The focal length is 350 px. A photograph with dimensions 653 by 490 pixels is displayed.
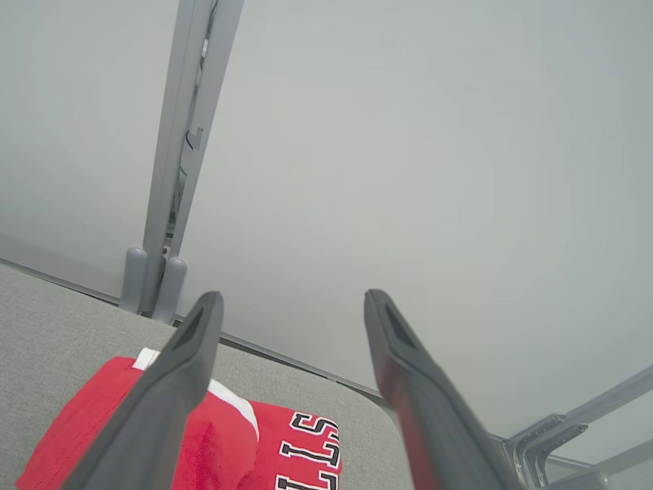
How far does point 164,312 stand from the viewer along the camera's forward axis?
0.571m

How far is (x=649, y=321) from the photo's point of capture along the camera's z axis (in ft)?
2.014

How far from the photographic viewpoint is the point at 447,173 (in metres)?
0.485

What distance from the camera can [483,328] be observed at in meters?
0.618

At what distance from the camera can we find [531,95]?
0.441m

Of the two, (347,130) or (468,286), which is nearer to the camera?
(347,130)

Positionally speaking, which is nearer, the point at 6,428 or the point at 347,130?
the point at 6,428

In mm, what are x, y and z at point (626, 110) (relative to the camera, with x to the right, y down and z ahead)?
(353, -159, 450)

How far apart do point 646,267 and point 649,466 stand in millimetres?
475

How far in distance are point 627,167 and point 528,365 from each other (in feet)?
1.205

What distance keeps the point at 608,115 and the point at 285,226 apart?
42.1cm

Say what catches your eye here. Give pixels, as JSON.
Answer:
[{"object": "garment", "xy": [232, 447]}]

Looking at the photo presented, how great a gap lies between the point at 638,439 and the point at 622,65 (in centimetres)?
76.0

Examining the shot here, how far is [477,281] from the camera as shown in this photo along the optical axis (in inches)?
22.58

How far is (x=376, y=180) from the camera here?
0.488 meters

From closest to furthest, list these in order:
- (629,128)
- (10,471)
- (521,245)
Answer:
1. (10,471)
2. (629,128)
3. (521,245)

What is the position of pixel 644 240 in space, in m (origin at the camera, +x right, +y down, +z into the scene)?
(0.458, -0.005, 0.544)

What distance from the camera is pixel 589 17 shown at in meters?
0.404
